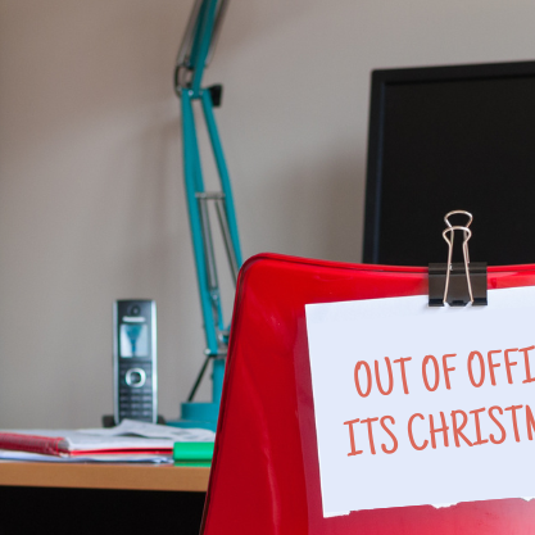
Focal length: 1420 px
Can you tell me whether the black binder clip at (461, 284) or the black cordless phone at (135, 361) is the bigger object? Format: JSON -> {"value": "black cordless phone"}
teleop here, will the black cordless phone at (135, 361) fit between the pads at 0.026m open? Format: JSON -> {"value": false}
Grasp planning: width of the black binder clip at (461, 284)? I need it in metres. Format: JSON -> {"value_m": 0.04}
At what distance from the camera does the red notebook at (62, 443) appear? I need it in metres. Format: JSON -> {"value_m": 1.30}
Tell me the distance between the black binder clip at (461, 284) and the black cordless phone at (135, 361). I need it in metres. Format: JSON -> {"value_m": 0.71}
